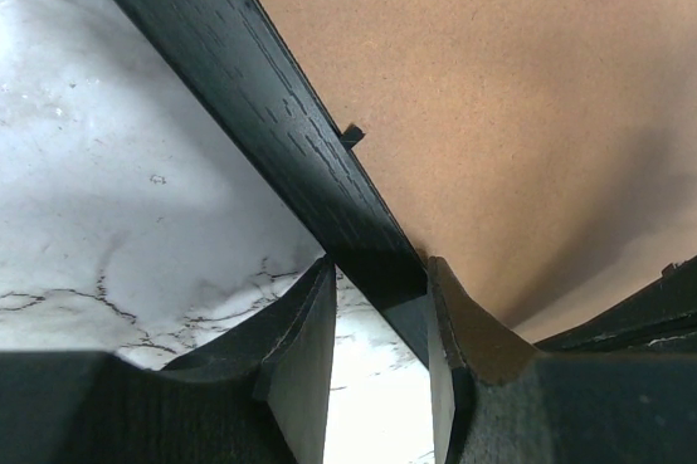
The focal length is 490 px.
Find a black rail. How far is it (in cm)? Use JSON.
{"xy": [249, 87], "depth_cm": 9.4}
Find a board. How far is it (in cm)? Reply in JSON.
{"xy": [525, 87], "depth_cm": 14.2}
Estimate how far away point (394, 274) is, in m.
0.142
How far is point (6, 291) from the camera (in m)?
0.109
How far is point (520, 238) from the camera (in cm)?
17.5
